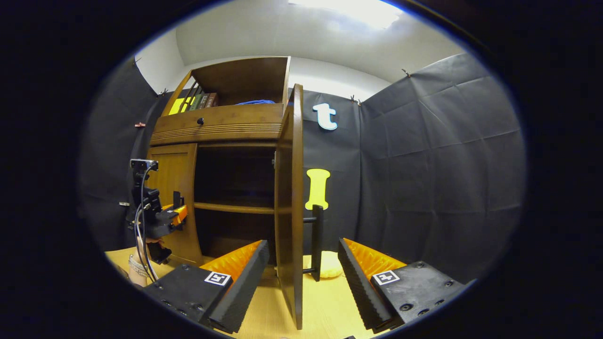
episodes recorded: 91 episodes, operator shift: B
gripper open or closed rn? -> open
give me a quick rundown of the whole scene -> A wooden cabinet stands on a light wood surface with one door swung open toward the camera and an open compartment on top holding some books. Black fabric covers the walls, with a light blue letter t and a yellow letter-like shape behind the cabinet. Orange-and-black gripper fingers are in the foreground and another robot arm is on the left.
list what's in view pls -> wooden cabinet, gripper fingers, second robot arm, wall letters, black curtains, books
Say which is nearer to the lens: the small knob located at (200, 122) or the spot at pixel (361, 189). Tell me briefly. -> The small knob located at (200, 122), I think.
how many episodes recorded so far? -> 91 episodes have been recorded so far.
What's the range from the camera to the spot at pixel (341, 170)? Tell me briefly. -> Maybe 1.167m.
